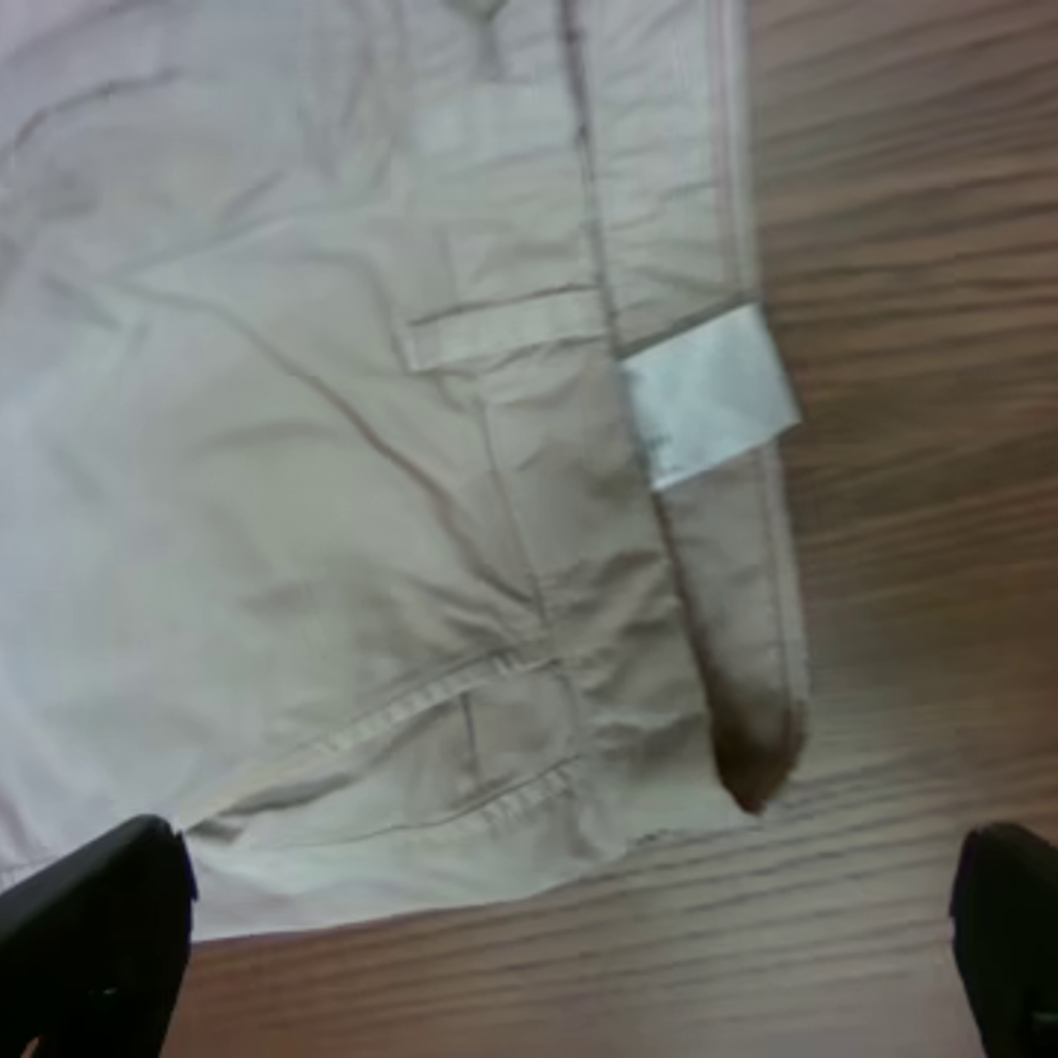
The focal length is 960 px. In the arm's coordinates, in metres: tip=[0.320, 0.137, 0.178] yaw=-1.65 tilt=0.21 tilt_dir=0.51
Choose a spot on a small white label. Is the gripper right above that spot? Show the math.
Small white label: at (712, 398)
Spot straight below the gripper: (649, 483)
Gap right in the picture ≈ 0.017 m
Gap up in the picture ≈ 0.024 m
Picture right, in the arm's axes = (cos(yaw), sin(yaw)) = (cos(-1.65), sin(-1.65)) = (-0.079, -0.997)
Picture up, in the arm's axes = (-sin(yaw), cos(yaw)) = (0.997, -0.079)
Move = gap right × picture right + gap up × picture up = 0.017 × (-0.079, -0.997) + 0.024 × (0.997, -0.079) = (0.023, -0.019) m
Goal = tip + move = (0.320, 0.137) + (0.023, -0.019) = (0.343, 0.118) m
Length of the move = √(0.023² + (-0.019)²) = 0.030 m
Lined up (within 0.02 m)? 0.030 ≥ 0.02, so no
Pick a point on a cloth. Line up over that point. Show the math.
Cloth: at (157, 289)
Spot straight below the gripper: (649, 483)
Gap right in the picture ≈ -0.145 m
Gap up in the picture ≈ 0.053 m
Picture right, in the arm's axes = (cos(yaw), sin(yaw)) = (cos(-1.65), sin(-1.65)) = (-0.079, -0.997)
Picture up, in the arm's axes = (-sin(yaw), cos(yaw)) = (0.997, -0.079)
Move = gap right × picture right + gap up × picture up = -0.145 × (-0.079, -0.997) + 0.053 × (0.997, -0.079) = (0.064, 0.140) m
Goal = tip + move = (0.320, 0.137) + (0.064, 0.140) = (0.384, 0.277) m
Length of the move = √(0.064² + 0.140²) = 0.154 m
Lined up already (within 0.02 m)? 0.154 ≥ 0.02, so no
